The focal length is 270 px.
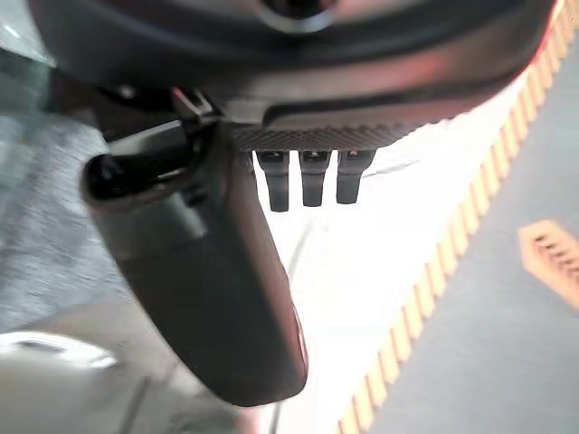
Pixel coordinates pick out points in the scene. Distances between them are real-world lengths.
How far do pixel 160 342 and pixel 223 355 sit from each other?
0.184 feet

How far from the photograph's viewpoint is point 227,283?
0.063 meters

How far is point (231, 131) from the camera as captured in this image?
0.215 ft

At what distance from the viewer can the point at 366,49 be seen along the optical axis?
42 mm

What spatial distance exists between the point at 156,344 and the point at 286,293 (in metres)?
0.070

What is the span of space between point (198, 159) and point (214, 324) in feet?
0.136

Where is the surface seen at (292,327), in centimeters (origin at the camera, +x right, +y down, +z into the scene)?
(0.1, 3.3, 8.7)

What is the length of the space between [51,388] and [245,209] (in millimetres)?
92

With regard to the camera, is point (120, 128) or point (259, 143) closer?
point (120, 128)

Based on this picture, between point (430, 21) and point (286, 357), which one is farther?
point (286, 357)

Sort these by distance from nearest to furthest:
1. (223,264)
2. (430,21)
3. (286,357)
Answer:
(430,21)
(223,264)
(286,357)

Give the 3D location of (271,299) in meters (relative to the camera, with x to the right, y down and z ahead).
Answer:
(-0.005, 0.021, 0.074)

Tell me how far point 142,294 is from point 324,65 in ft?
0.196

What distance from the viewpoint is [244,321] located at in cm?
7.1

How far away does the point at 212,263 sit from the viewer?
5.9cm

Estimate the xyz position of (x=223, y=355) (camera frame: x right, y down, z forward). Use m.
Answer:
(-0.019, 0.037, 0.077)

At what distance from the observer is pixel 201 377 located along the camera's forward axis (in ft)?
0.271

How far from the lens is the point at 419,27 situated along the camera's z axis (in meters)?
0.040

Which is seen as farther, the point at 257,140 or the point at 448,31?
the point at 257,140

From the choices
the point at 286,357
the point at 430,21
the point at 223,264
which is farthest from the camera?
the point at 286,357

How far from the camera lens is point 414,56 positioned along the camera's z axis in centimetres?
4.3

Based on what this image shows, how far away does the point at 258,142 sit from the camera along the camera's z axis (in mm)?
76
